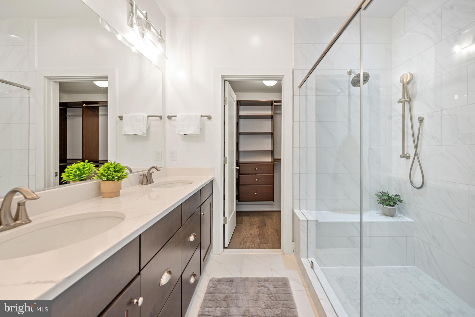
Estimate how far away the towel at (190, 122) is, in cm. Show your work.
Endpoints: (176, 123), (201, 123)
True size ≈ 27.7 cm
Size in the image = 201 - 176 = 25 px
Focal length ≈ 180 px
Distance from the camera = focal length × true size / size in the image = 180 × 27.7 / 25 = 199.4 cm
